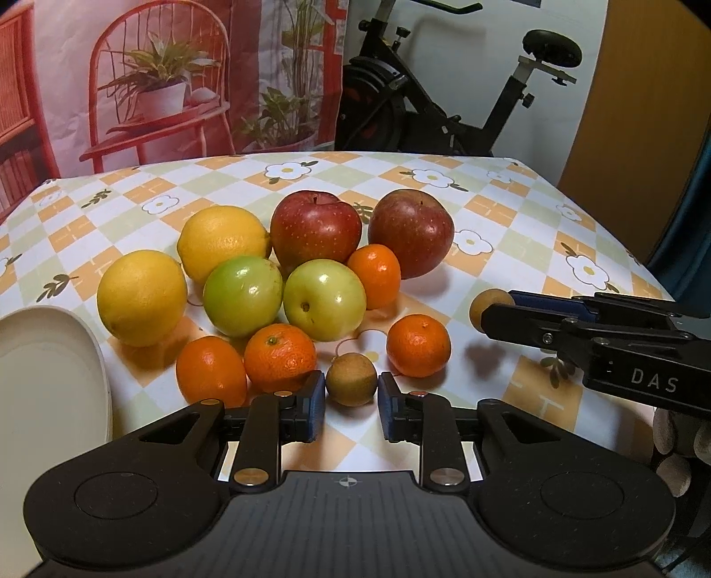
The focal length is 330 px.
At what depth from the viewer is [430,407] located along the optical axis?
3.81 inches

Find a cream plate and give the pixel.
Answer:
(48, 382)

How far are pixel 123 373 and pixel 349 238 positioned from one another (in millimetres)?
168

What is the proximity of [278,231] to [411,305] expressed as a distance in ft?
0.34

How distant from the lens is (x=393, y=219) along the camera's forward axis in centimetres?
21.5

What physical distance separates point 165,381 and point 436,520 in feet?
0.57

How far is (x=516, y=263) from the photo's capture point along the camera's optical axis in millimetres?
277

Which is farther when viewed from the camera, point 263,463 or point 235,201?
point 235,201

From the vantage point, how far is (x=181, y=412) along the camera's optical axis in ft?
0.28

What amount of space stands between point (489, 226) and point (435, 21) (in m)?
1.35

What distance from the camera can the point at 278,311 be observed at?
18.8 centimetres

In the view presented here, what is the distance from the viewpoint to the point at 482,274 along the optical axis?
0.26m

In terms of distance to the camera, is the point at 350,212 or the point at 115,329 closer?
the point at 115,329

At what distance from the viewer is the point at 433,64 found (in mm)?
1157

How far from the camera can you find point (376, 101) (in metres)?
1.13

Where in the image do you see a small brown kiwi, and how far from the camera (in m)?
(350, 378), 0.150 m

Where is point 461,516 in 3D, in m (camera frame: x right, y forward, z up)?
(0.020, 0.048, -0.039)

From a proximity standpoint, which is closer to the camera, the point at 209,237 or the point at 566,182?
the point at 209,237

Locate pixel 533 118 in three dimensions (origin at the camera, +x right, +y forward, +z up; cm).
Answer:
(75.2, 105.4, 74.5)

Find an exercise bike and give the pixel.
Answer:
(427, 122)
